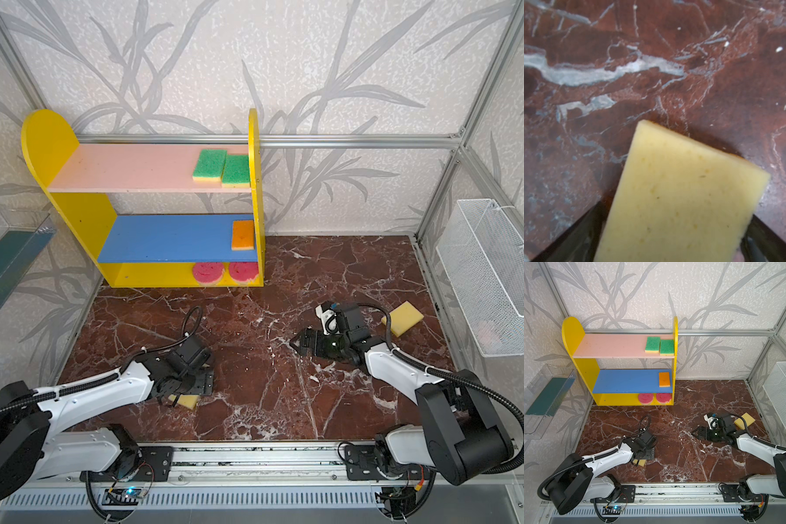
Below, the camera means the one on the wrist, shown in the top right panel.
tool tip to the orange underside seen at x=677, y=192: 3 centimetres
